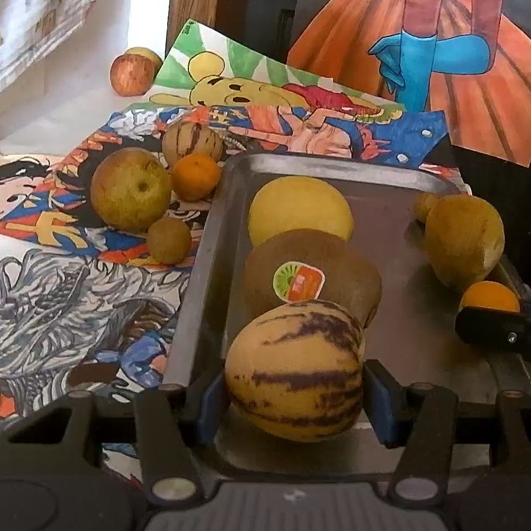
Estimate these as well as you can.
Is the small brown fruit at (x=169, y=240) too wide to grasp if the fingers open to 0.06 metres? Return a boolean.
Answer:
False
State which way the small brown fruit at (x=169, y=240) must move sideways for it to be horizontally centred in the photo.
Answer:
Right
The apple won't move. To reach it, does the small brown fruit at (x=169, y=240) go up or down in the image?
Answer:
Up
Toward the metal tray at (x=208, y=240): must the striped melon shift left or right in the frame?
Answer:
Left
Taking the striped melon as the reference, is the metal tray at (x=208, y=240) farther or closer from the camera's point of view?
Answer:
Farther
When the apple is moved over to the kiwi, does it end up farther from the camera or closer to it?
Answer:
Closer
